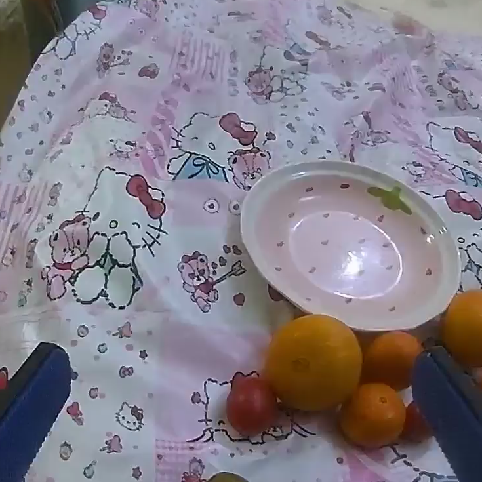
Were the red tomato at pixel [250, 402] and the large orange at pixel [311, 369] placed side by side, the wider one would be the large orange.
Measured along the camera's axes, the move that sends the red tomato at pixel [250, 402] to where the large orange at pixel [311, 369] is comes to 3.7 centimeters to the right, 2.1 centimeters up and 0.0 centimeters forward.
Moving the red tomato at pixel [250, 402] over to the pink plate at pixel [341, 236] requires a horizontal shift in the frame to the right.
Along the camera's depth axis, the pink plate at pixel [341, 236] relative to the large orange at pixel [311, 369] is farther.
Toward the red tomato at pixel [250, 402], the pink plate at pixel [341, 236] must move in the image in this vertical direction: down.
